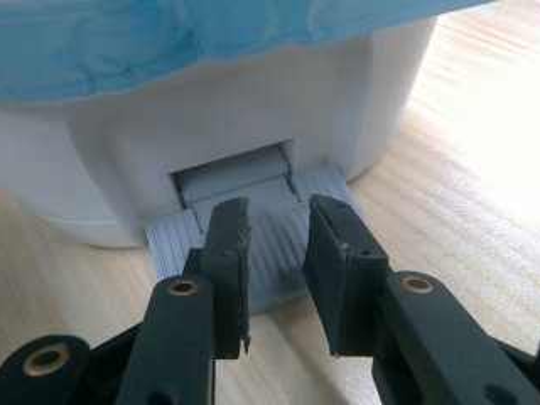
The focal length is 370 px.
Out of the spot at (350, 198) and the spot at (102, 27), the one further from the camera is the spot at (350, 198).
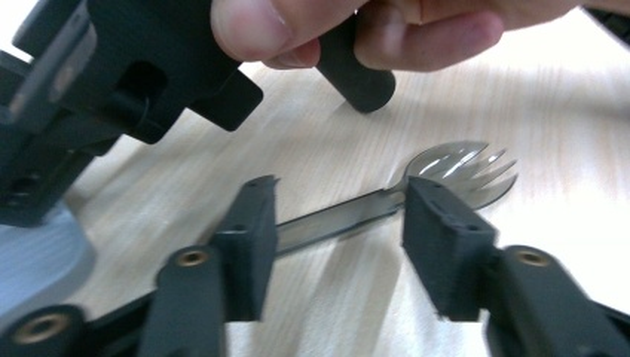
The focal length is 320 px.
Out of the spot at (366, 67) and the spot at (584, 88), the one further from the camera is the spot at (584, 88).
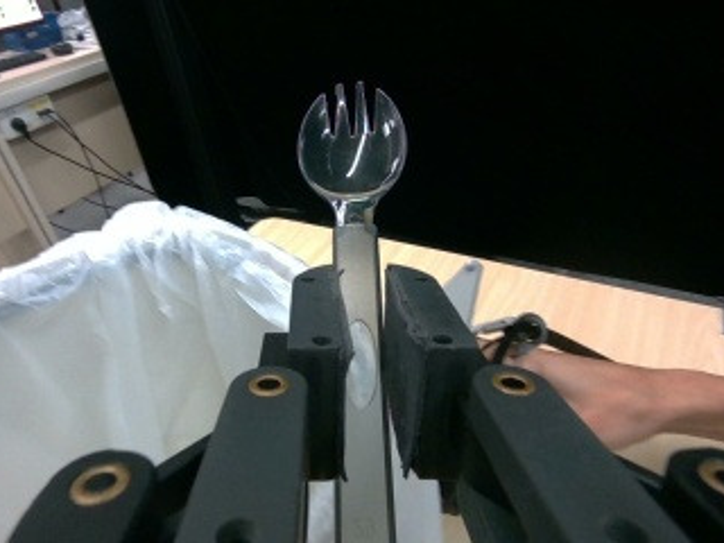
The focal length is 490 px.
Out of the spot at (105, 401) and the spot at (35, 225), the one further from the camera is the spot at (35, 225).
